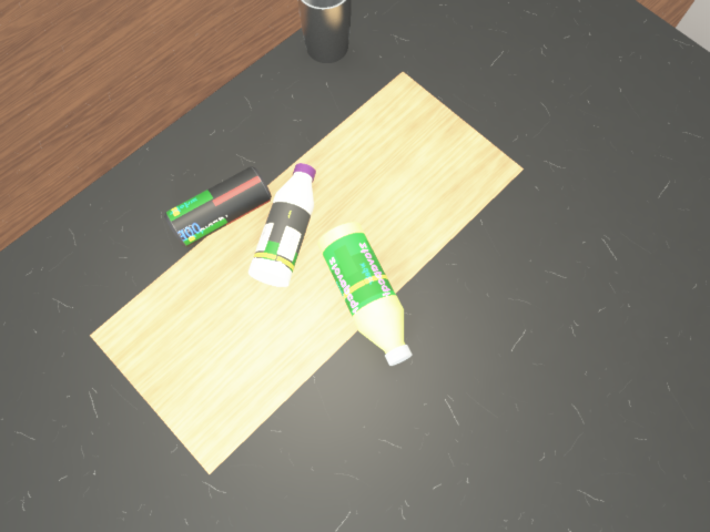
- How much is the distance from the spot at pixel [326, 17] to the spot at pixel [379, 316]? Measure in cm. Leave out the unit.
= 42
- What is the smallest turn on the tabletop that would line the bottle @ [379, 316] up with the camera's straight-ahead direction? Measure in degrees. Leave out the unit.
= 25
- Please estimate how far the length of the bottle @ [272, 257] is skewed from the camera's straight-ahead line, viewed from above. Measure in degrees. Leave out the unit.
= 15
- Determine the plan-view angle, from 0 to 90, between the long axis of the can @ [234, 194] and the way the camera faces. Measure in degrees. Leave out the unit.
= 57
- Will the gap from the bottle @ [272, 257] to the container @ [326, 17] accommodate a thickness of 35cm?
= no
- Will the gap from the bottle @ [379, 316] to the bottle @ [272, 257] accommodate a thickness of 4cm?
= no
